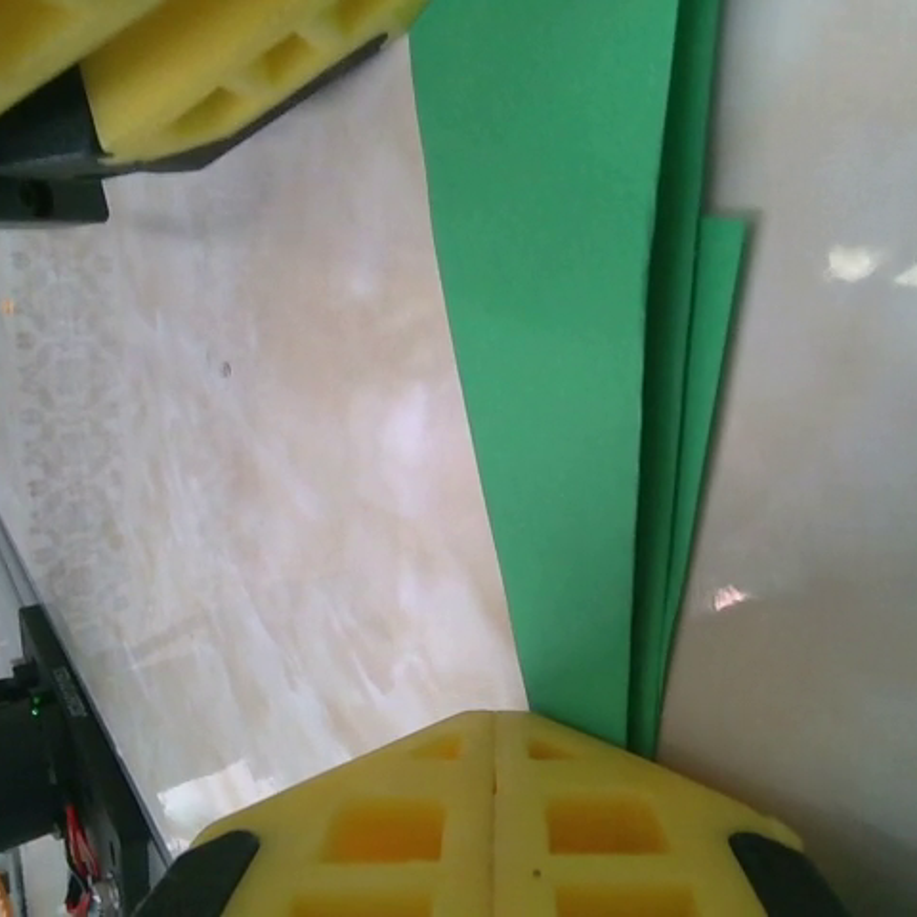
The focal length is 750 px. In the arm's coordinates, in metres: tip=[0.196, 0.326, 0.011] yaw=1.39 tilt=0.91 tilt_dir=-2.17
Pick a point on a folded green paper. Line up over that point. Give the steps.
Folded green paper: at (553, 344)
Going straight down, the gripper lands at: (536, 735)
Gap right in the picture ≈ 0.008 m
Gap up in the picture ≈ 0.049 m
Picture right, in the arm's axes = (cos(yaw), sin(yaw)) = (cos(1.39), sin(1.39)) = (0.180, 0.984)
Picture up, in the arm's axes = (-sin(yaw), cos(yaw)) = (-0.984, 0.180)
Move = gap right * picture right + gap up * picture up = 0.008 * (0.180, 0.984) + 0.049 * (-0.984, 0.180) = (-0.047, 0.017) m
Goal = tip + move = (0.196, 0.326) + (-0.047, 0.017) = (0.149, 0.343) m
Distance to move = sqrt((-0.047)^2 + 0.017^2) = 0.050 m
Already lined up (within 0.02 m)? 0.050 >= 0.02, so no
